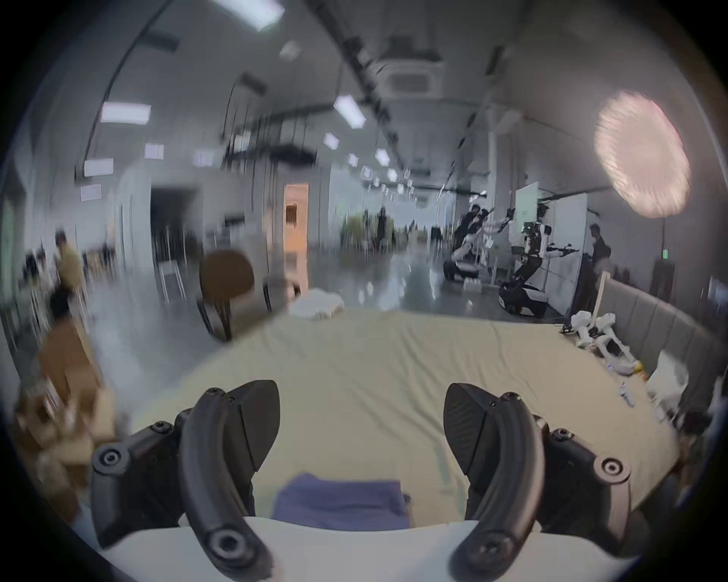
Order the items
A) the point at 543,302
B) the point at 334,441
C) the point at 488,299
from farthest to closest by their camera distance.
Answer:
the point at 488,299 → the point at 543,302 → the point at 334,441

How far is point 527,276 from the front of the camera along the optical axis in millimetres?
2364

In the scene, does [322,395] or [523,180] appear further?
[523,180]

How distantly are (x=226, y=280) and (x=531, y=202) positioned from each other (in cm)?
447.4

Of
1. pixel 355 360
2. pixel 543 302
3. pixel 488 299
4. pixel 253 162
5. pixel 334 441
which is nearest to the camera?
pixel 334 441

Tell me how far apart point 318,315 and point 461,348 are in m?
0.712

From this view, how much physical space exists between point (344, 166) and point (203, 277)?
23.778ft

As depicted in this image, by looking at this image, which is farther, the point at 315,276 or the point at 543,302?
the point at 315,276

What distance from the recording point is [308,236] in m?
7.151

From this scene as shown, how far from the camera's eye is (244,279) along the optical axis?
1315mm

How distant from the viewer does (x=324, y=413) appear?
501mm

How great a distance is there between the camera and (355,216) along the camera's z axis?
725.4cm

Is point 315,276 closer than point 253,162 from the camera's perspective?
Yes

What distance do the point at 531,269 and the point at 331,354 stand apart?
286.1cm

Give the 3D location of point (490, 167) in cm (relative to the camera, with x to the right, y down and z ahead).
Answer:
(356.8, -352.1, 474.6)

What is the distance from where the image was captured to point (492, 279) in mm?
3624

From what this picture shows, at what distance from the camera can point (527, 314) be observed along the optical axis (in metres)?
2.332

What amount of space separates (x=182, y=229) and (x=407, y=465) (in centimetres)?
731.1

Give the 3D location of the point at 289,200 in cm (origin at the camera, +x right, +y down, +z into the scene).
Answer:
(-264.6, -325.8, 691.0)

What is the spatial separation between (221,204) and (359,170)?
4863 mm

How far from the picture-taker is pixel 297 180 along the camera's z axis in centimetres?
669.4

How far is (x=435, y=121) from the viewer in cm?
542.8

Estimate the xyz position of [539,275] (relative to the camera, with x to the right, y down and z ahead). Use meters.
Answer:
(3.199, -0.296, 3.080)
